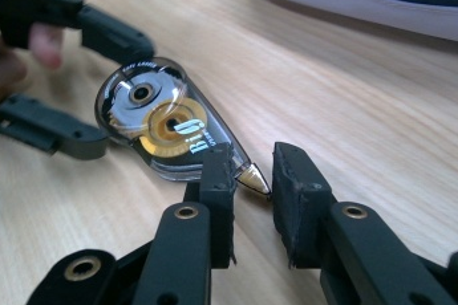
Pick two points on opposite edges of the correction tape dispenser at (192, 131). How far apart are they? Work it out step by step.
Physical size ~ 3.7 cm
Edge pixels: (150, 166), (216, 112)
Size in pixels = sqrt((216 - 150)**2 + (166 - 112)**2) = 85 px
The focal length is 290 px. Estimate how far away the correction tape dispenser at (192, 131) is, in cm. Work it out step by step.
Depth = focal length * physical size / size in pixels = 290 * 3.7 / 85 = 12.6 cm
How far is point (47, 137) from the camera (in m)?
0.12
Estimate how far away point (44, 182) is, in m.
0.14
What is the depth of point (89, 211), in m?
0.13
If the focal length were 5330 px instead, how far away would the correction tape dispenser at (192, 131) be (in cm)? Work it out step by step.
Depth = focal length * physical size / size in pixels = 5330 * 3.7 / 85 = 232.0 cm
